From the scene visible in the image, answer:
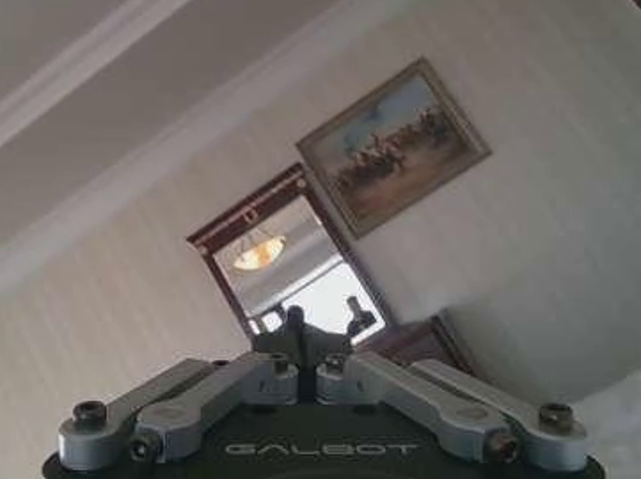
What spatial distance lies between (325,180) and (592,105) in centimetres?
133.7

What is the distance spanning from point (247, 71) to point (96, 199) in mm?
1142

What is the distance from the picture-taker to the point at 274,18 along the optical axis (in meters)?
3.403

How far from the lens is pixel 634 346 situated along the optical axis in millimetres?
3306

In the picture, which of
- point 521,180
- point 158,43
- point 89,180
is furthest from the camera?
point 89,180

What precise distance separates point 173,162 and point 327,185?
90.3 cm

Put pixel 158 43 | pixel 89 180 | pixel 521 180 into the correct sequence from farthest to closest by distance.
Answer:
pixel 89 180 > pixel 521 180 > pixel 158 43

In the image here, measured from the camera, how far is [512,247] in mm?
3443

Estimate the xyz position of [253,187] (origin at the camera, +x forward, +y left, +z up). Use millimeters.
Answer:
(3759, 370, 288)

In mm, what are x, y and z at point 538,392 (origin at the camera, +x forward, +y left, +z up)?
(3309, -985, -691)

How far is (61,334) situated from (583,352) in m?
2.783

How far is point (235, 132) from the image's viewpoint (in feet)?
12.463

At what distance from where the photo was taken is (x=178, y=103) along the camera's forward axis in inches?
143.16

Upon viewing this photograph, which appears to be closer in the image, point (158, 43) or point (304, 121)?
point (158, 43)

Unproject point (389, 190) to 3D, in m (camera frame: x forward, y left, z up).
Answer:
(3.584, -0.347, 0.254)

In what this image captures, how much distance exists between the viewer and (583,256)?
11.053ft

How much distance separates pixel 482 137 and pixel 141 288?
2.006 m

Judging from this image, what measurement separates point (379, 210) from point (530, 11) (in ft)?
4.062

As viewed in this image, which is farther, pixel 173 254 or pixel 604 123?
pixel 173 254

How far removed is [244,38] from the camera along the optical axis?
3396mm

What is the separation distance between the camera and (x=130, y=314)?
389.0 cm

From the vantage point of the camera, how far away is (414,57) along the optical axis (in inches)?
141.07
